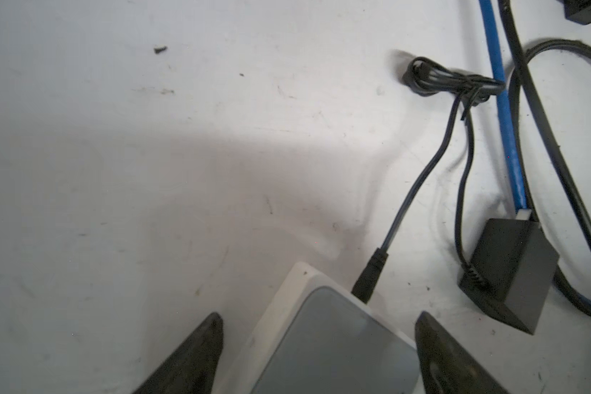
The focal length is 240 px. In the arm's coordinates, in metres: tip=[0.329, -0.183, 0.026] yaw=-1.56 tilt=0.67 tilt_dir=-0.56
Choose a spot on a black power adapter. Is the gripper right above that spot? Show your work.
Black power adapter: pixel (512, 273)
Spot straight below the gripper: (301, 308)
Error right in the picture ≈ 0.109 m
Error up in the picture ≈ 0.009 m
Picture right, in the arm's axes = (cos(yaw), sin(yaw)) = (cos(-1.56), sin(-1.56)) = (0.011, -1.000)
Picture up, in the arm's axes = (-sin(yaw), cos(yaw)) = (1.000, 0.011)
Move = error right × picture right + error up × picture up = 0.109 × (0.011, -1.000) + 0.009 × (1.000, 0.011) = (0.010, -0.109) m
Target = tip + move = (0.329, -0.183) + (0.010, -0.109) = (0.339, -0.292) m
Distance to move = √(0.010² + (-0.109)²) = 0.109 m
Lined up (within 0.02 m)? 0.109 ≥ 0.02, so no
